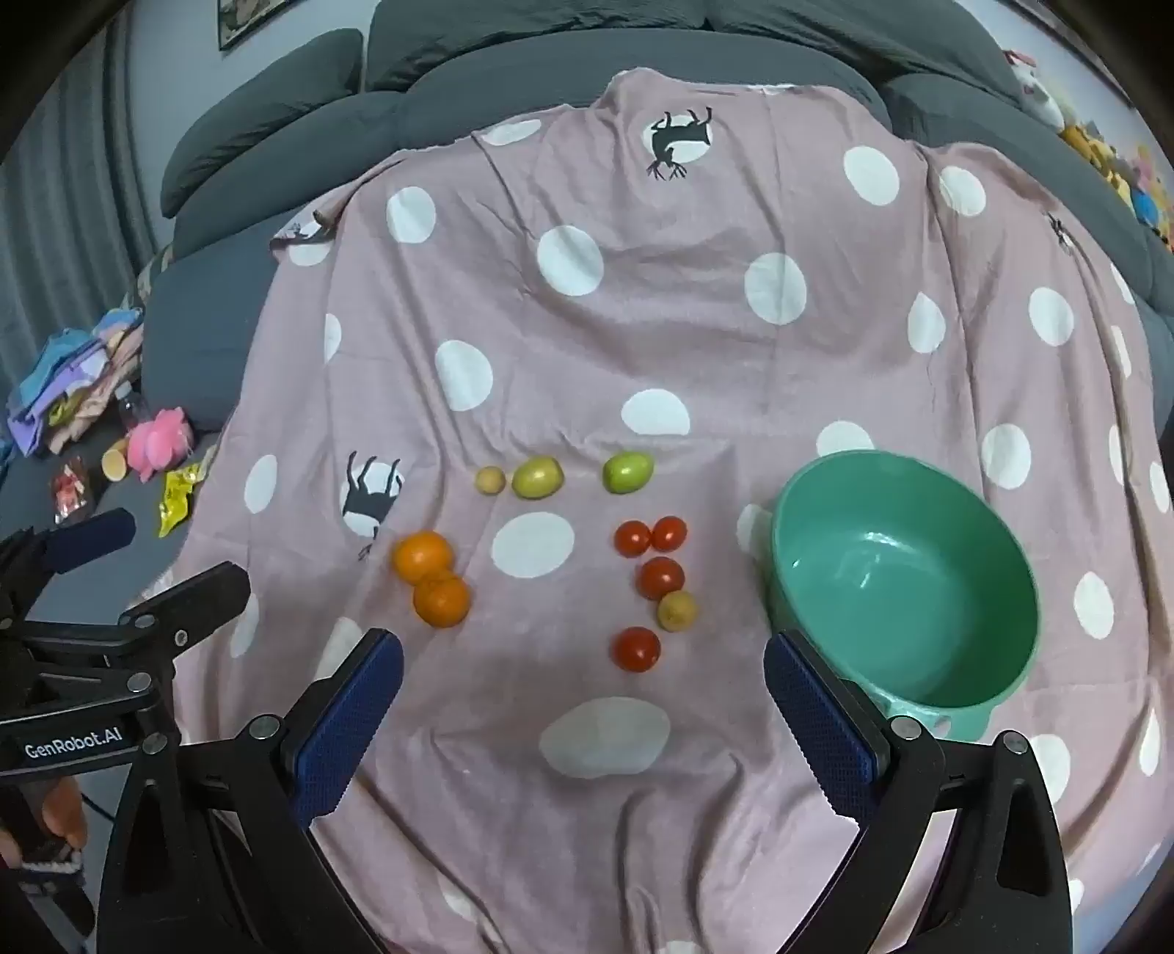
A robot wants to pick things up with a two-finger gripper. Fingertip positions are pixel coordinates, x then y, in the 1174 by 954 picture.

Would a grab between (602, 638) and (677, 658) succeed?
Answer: Yes

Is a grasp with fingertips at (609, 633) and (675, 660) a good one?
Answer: Yes

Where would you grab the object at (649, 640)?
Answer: [[589, 631], [688, 680]]

